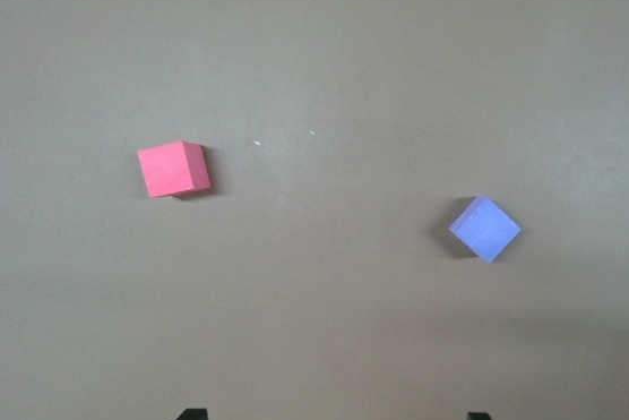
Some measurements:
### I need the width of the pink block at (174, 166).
Around 76 millimetres.

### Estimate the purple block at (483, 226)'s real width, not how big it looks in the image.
Around 67 millimetres.

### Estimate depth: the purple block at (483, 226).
Around 548 millimetres.

